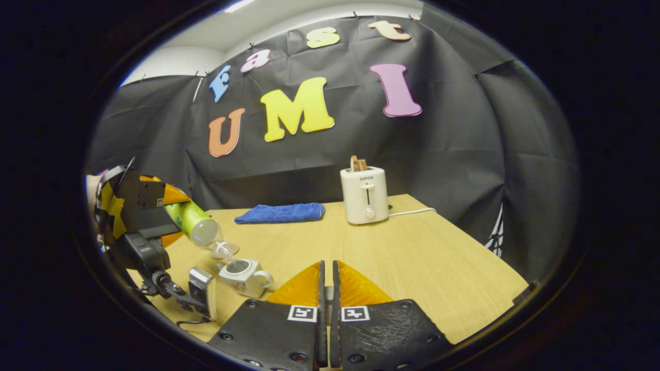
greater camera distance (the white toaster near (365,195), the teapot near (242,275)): The white toaster
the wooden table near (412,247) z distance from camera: 29 cm
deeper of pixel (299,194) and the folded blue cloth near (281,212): Pixel (299,194)
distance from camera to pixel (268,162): 73 cm
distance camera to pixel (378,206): 44 cm
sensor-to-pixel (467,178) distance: 51 cm
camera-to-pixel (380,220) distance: 45 cm
